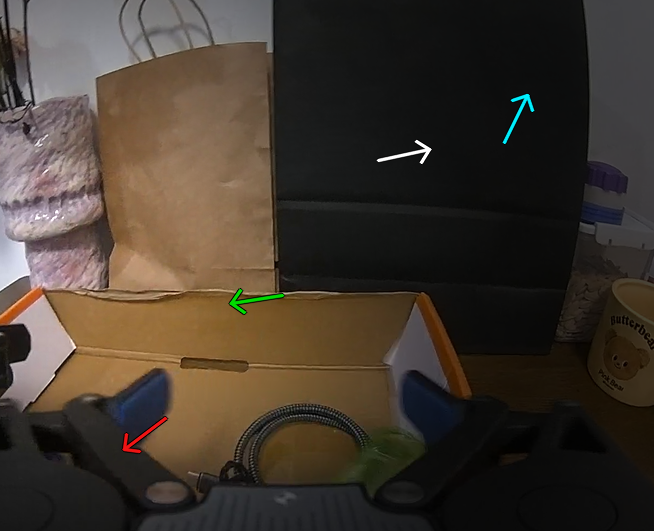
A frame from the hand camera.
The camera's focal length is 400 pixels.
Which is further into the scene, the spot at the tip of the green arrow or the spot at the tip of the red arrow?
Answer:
the spot at the tip of the green arrow
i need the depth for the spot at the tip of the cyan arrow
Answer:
around 25.7 cm
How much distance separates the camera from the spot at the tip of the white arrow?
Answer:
around 28.6 cm
